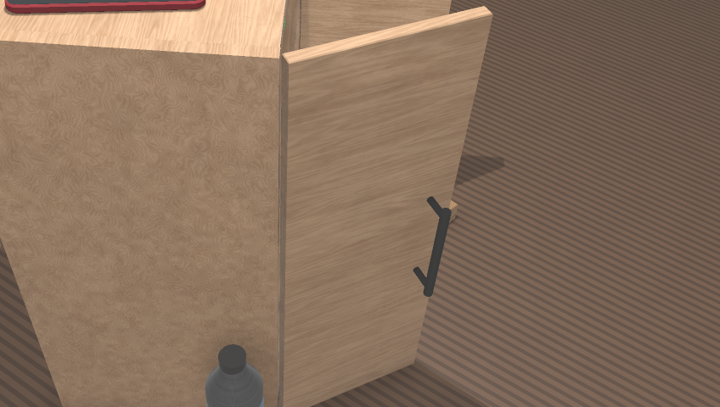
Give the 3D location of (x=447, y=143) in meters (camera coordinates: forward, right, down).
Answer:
(0.804, 0.088, -0.060)

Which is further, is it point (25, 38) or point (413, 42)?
point (413, 42)

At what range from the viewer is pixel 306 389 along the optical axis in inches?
39.89

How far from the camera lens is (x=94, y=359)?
947 mm

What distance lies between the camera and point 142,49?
0.63 meters

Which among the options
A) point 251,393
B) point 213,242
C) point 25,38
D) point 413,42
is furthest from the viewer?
point 251,393

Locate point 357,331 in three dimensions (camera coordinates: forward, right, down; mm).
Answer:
(975, -3, 154)

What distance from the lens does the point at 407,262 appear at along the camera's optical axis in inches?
36.29

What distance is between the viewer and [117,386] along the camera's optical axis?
98.9 cm

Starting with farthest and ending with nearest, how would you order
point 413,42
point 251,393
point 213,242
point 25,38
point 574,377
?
1. point 574,377
2. point 251,393
3. point 213,242
4. point 413,42
5. point 25,38

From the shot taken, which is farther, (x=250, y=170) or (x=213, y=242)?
(x=213, y=242)

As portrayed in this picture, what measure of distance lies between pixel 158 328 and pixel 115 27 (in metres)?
0.38

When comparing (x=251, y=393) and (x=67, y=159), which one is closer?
(x=67, y=159)

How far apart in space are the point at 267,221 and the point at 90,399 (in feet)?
1.36

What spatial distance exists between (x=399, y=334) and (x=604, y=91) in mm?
797

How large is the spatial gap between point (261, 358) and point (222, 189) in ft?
0.92

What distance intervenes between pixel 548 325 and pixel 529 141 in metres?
0.41

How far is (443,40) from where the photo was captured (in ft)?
2.30

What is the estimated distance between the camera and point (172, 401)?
3.331 feet

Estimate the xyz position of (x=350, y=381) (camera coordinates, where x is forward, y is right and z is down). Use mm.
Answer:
(1055, -13, 233)

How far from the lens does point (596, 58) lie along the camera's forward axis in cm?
165.4

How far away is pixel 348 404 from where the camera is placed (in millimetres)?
1060

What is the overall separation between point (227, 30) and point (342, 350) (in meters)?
0.47
